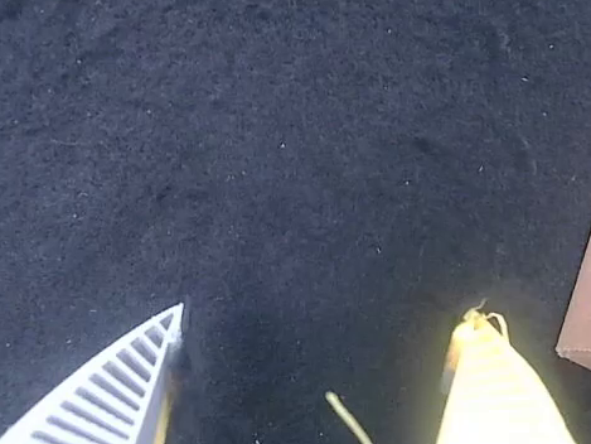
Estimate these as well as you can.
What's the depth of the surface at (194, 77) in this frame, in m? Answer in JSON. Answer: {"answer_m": 0.181}
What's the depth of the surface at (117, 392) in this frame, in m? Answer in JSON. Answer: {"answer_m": 0.101}
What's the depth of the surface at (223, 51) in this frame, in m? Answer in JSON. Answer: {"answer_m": 0.186}
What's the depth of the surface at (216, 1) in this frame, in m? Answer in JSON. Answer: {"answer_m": 0.188}
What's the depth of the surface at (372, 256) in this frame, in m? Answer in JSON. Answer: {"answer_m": 0.187}
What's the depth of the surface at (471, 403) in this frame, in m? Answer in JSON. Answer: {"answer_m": 0.102}
